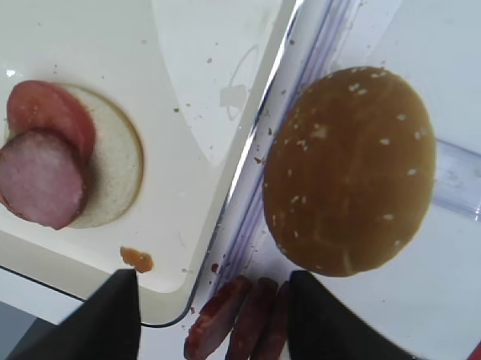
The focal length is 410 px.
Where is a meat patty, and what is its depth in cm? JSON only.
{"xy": [37, 172], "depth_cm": 23.5}
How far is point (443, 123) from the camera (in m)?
0.215
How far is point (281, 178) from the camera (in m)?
0.178
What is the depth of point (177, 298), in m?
0.285
